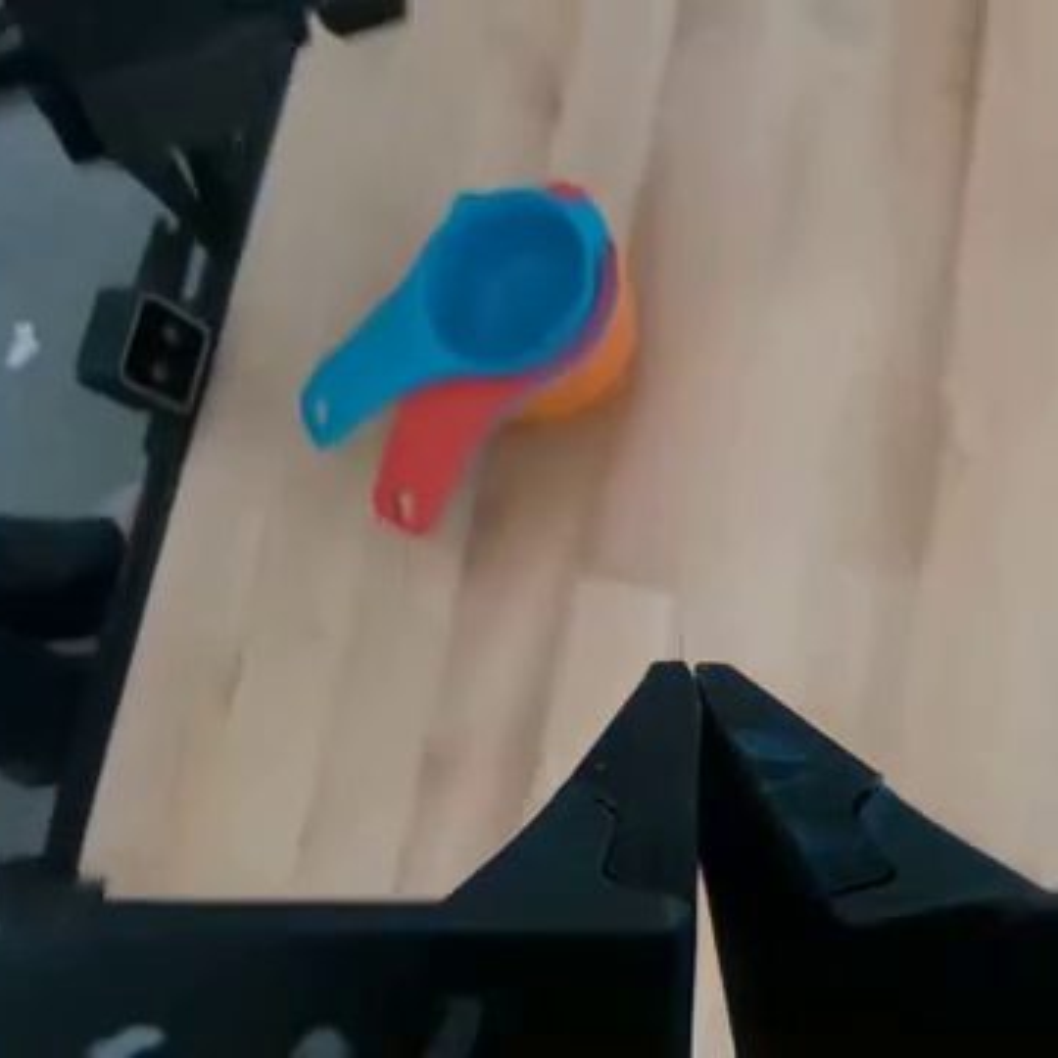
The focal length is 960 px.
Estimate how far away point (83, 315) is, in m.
1.55
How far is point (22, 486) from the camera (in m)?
1.50
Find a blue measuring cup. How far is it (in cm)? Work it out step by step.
Pixel: (483, 312)
Opposite edges: (403, 282), (514, 375)
Span in pixels = √((514 - 403)² + (375 - 282)²) = 145 px
Actual span ≈ 5.7 cm
Distance = focal length × actual span / span in pixels = 960 × 5.7 / 145 = 37.7 cm
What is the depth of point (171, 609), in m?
0.43
